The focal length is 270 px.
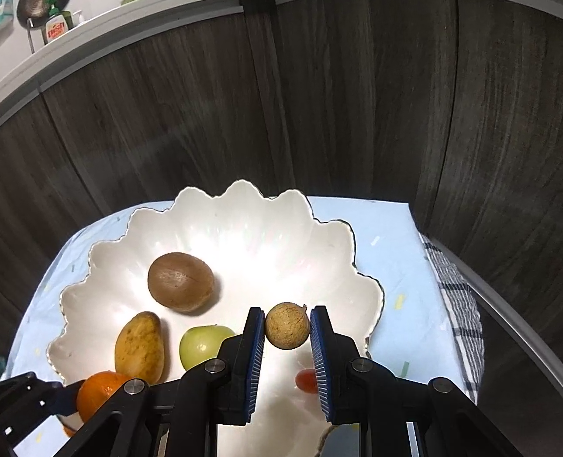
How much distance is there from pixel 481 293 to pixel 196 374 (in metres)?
0.341

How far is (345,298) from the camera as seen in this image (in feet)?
0.611

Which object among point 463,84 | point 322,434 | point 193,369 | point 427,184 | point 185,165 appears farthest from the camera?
point 185,165

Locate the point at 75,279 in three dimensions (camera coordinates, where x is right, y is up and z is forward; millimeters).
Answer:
(-298, -68, 300)

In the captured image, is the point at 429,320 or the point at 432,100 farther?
the point at 432,100

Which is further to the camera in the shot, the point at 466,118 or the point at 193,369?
the point at 466,118

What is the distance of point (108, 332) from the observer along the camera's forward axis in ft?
0.705

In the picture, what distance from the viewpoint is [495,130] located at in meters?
0.178

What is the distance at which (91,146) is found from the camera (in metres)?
0.387

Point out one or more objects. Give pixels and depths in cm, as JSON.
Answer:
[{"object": "checked towel", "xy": [457, 314], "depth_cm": 19.6}, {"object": "small tan round fruit", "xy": [287, 326], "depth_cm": 11.0}, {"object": "orange", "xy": [101, 393], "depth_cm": 10.5}]

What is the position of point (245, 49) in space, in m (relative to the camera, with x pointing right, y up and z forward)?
(-0.070, 0.344, 0.429)

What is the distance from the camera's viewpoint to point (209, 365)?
0.249ft

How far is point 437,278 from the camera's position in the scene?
0.748ft

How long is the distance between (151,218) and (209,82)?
0.311 m

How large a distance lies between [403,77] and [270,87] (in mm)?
322

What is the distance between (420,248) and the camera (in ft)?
0.819

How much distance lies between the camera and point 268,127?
0.555 metres

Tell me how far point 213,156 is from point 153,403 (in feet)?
1.712
